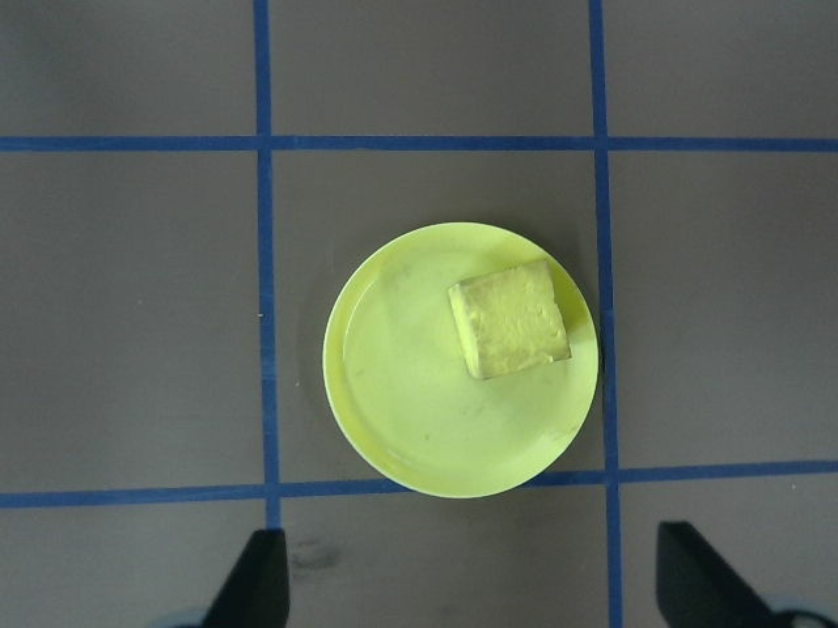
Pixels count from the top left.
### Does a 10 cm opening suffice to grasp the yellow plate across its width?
No.

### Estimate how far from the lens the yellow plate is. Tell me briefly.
Around 42.0 cm.

